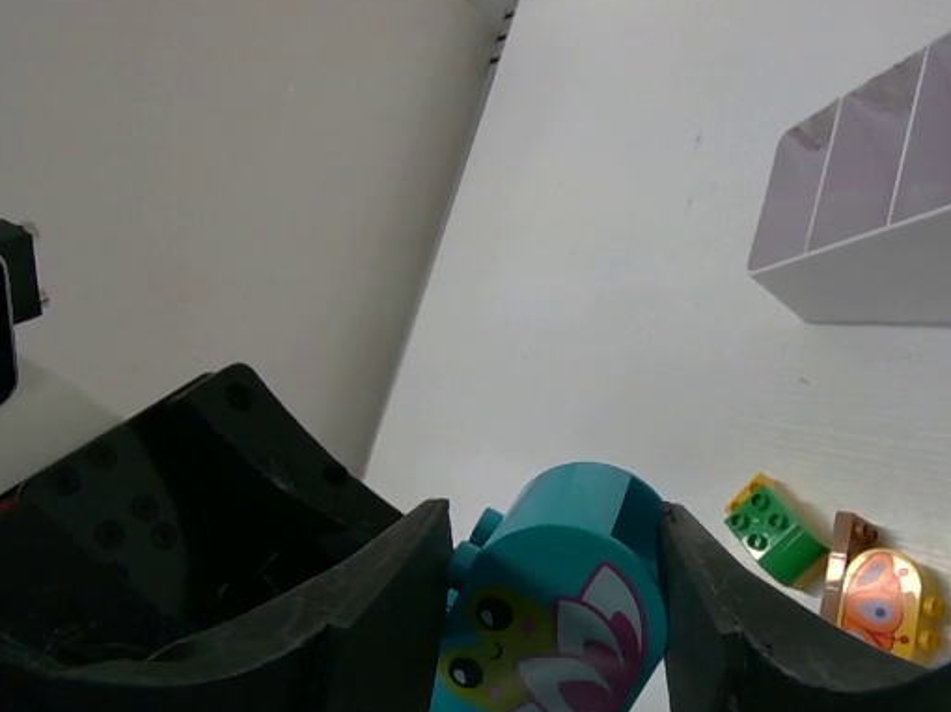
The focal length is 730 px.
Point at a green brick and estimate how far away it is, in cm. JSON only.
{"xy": [765, 526], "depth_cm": 40.0}
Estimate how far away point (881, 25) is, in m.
0.493
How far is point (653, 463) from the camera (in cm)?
50.7
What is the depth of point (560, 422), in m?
0.575
